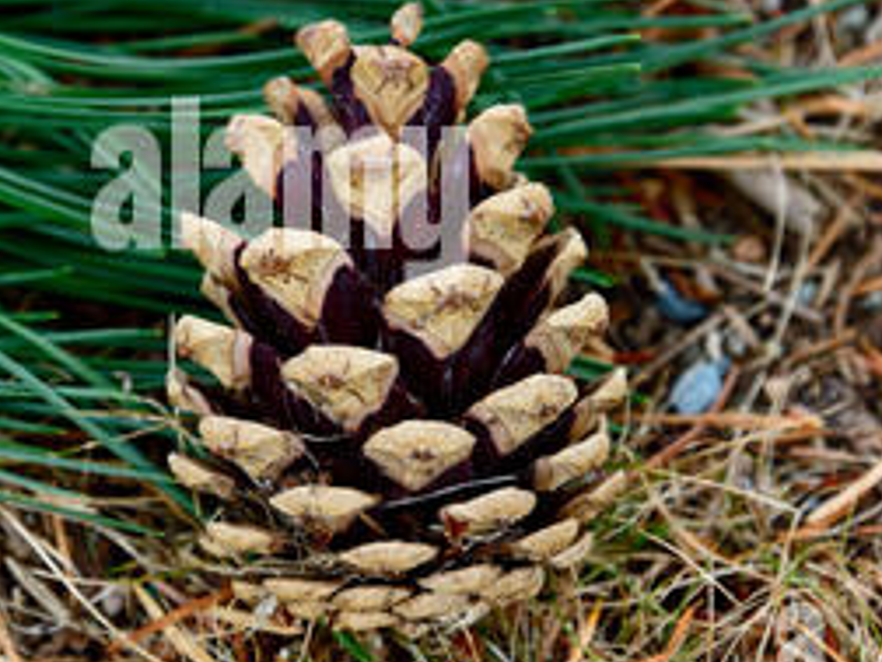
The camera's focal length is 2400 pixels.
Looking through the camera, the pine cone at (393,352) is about 25 cm away.
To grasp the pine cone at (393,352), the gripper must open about 5 cm.
